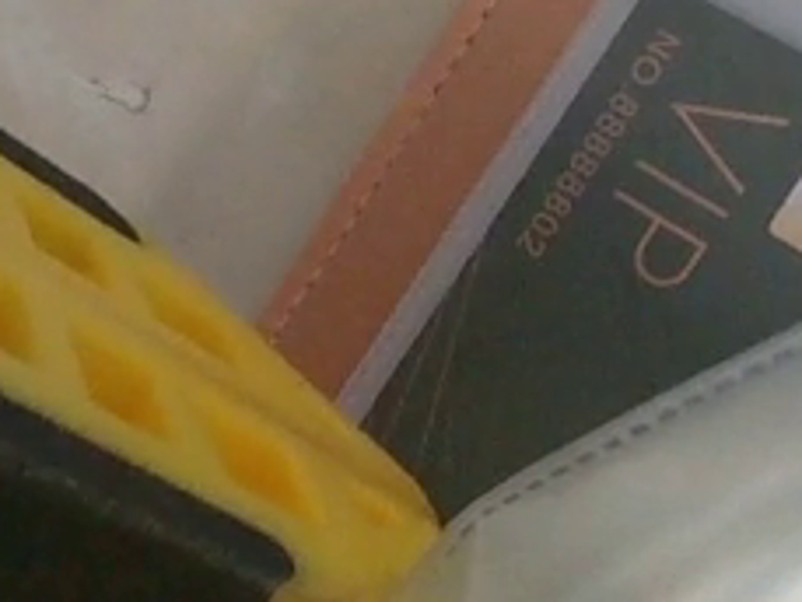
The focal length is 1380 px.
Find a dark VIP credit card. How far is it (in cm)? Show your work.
Position in the image: (719, 187)
Endpoints: (599, 66), (738, 352)
Size in pixels = sqrt((738 - 599)^2 + (352 - 66)^2) = 318 px
True size ≈ 3.2 cm
Distance from the camera = focal length * true size / size in pixels = 1380 * 3.2 / 318 = 13.9 cm
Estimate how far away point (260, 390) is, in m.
0.105
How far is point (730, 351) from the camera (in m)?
0.132
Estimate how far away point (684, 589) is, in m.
0.126
